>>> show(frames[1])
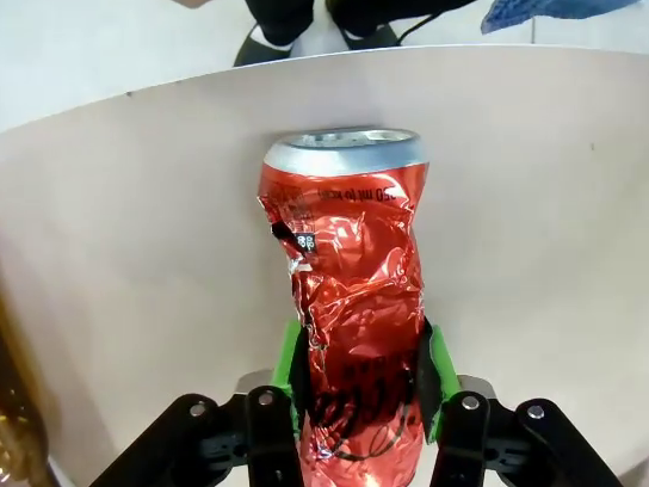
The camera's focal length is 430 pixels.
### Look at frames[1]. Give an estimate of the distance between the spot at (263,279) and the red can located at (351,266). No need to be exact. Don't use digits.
Forty-nine millimetres.

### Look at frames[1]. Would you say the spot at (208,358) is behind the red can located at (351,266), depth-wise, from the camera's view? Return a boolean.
True

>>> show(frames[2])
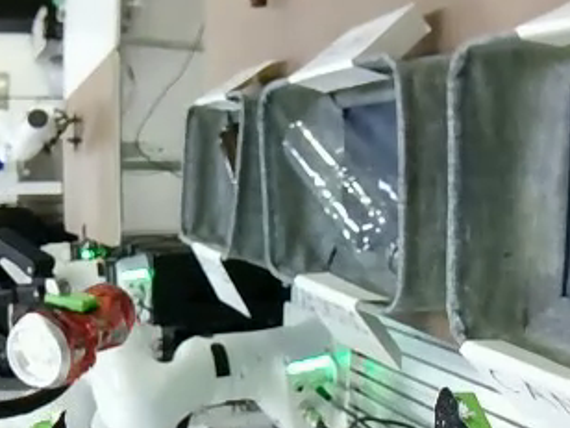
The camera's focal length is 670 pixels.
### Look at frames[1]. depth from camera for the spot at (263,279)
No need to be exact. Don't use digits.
One hundred sixty-six millimetres.

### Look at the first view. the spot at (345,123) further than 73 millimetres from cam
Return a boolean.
True

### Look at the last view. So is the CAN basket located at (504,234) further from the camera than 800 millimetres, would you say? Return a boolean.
False

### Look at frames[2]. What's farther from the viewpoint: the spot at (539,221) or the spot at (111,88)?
The spot at (111,88).

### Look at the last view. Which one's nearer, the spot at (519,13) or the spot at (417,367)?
The spot at (519,13).

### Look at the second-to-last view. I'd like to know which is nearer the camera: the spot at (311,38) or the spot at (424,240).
The spot at (424,240).

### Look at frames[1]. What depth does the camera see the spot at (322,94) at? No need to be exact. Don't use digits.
One hundred fifty-three millimetres.

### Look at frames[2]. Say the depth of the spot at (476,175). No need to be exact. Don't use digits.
Four hundred eighty-seven millimetres.

